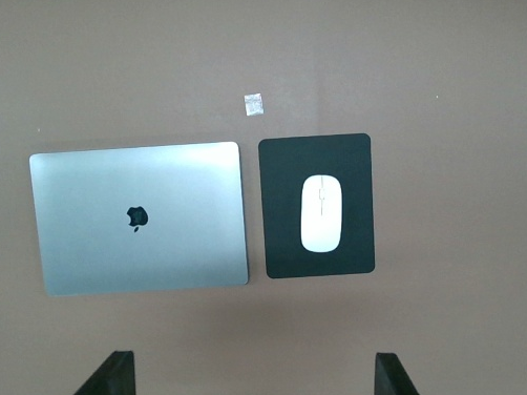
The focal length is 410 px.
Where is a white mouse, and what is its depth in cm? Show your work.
Pixel: (321, 190)
Edges: (320, 252), (322, 175)
Size in pixels = √((322 − 320)² + (252 − 175)²) = 77 px
Physical size ≈ 11.5 cm
Depth = focal length × physical size ÷ size in pixels = 410 × 11.5 ÷ 77 = 61.2 cm
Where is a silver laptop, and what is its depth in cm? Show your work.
Pixel: (132, 219)
Edges: (36, 225), (243, 212)
Size in pixels = √((243 − 36)² + (225 − 212)²) = 207 px
Physical size ≈ 30.6 cm
Depth = focal length × physical size ÷ size in pixels = 410 × 30.6 ÷ 207 = 60.6 cm
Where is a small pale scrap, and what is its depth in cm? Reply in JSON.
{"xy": [253, 101], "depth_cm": 58.5}
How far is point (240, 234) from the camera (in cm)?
59.6
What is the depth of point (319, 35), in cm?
57.5
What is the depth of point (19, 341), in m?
0.621
